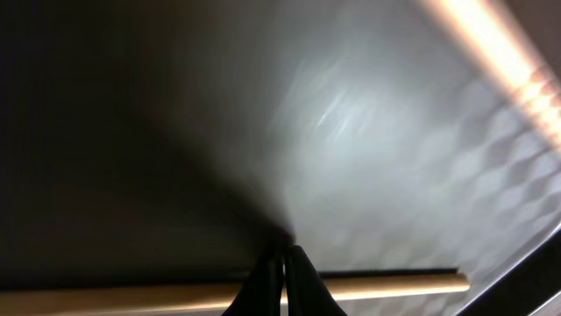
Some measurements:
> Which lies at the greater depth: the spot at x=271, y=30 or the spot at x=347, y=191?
the spot at x=347, y=191
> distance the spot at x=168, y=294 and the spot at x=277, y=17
I'd say 0.087 meters.
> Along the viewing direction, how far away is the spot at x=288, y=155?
I'd say 0.078 meters.
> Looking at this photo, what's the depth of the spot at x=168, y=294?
Maybe 0.090 meters.
